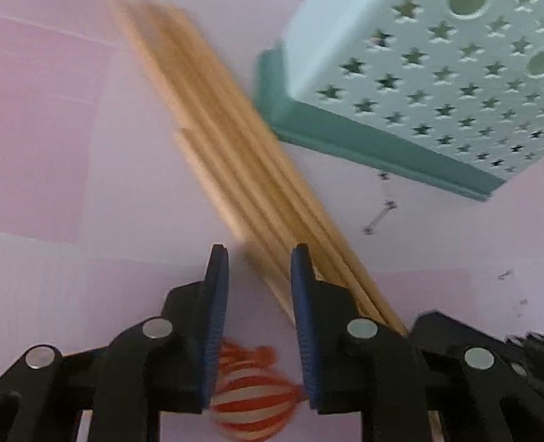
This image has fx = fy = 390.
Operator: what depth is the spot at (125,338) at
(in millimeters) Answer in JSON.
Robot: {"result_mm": 82}
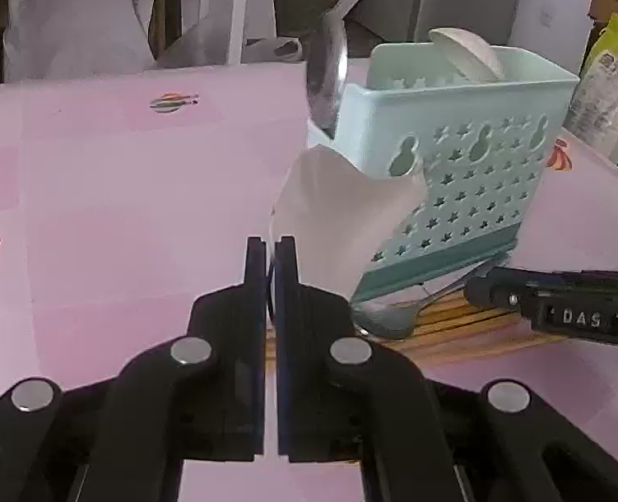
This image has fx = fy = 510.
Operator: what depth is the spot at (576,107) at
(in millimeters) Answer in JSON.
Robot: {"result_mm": 1447}
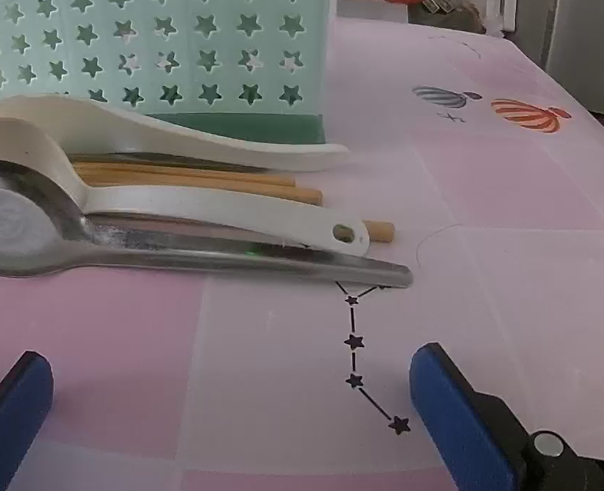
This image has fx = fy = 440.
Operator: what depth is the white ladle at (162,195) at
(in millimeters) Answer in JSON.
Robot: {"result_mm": 145}
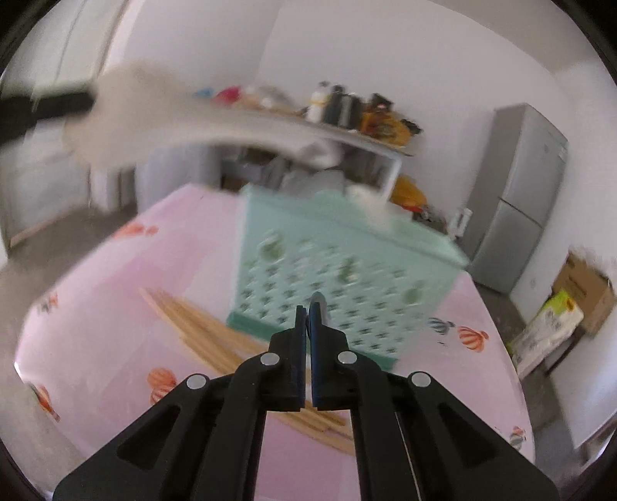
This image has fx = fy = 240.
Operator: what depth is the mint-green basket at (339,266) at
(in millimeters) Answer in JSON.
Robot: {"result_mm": 175}
